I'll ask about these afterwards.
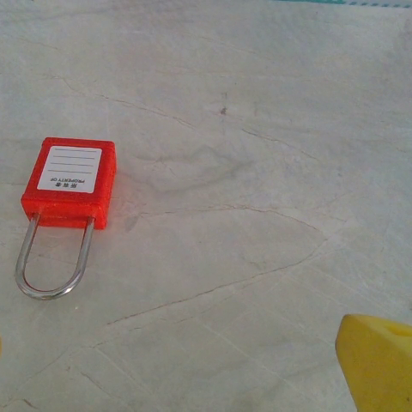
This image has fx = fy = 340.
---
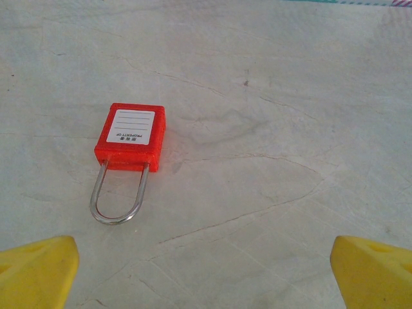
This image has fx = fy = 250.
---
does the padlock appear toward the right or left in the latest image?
left
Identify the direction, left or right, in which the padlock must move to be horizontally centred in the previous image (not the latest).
right
